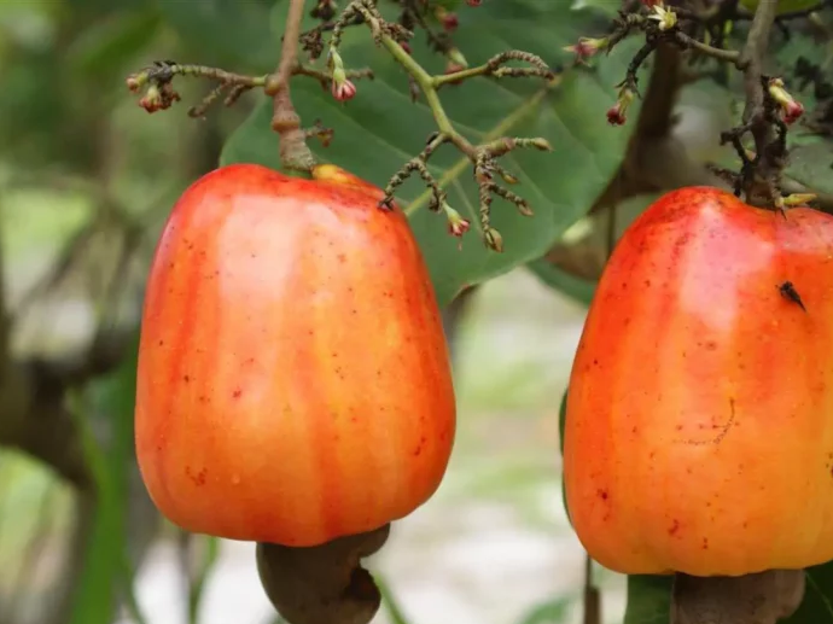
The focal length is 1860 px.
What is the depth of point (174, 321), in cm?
34.8
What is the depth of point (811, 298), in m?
0.34
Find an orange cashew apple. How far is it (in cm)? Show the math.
Location: (733, 395)
Endpoints: (704, 572), (763, 213)
Size in the image = √((763 - 704)² + (572 - 213)²) = 364 px
Actual size ≈ 6.7 cm
Distance from the camera = focal length × actual size / size in the image = 1860 × 6.7 / 364 = 34.2 cm
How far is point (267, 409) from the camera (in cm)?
34.0
